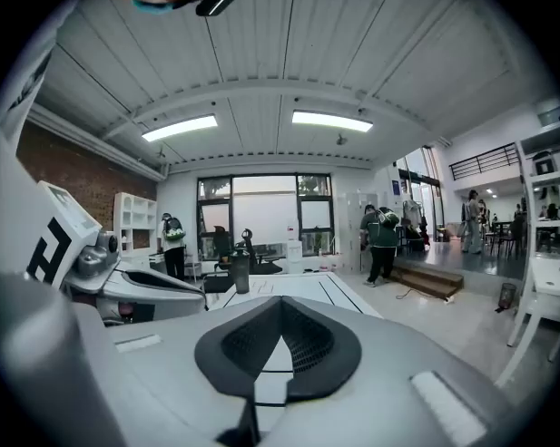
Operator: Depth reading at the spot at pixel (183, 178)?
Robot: 2.97m.
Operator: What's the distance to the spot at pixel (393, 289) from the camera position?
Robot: 1.79m.
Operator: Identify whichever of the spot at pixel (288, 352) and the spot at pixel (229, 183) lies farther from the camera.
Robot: The spot at pixel (229, 183).
